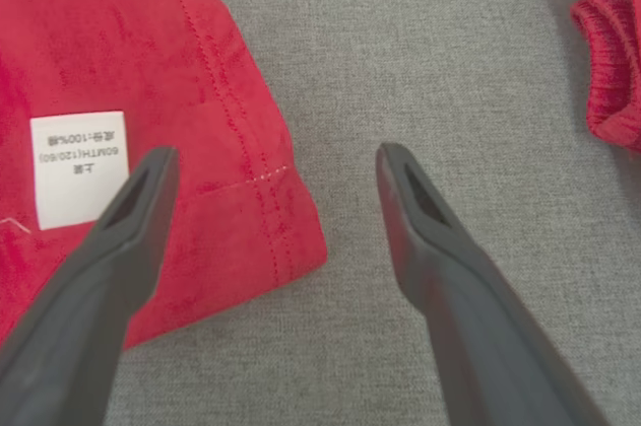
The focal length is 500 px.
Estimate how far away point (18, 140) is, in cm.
14.7
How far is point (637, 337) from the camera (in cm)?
16.2
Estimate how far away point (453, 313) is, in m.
0.073
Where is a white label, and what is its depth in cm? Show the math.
Pixel: (78, 140)
Edges: (76, 113), (85, 222)
Size in the image = sqrt((85 - 76)**2 + (222 - 113)**2) = 109 px
Physical size ~ 3.2 cm
Distance = focal length * physical size / size in the image = 500 * 3.2 / 109 = 14.7 cm
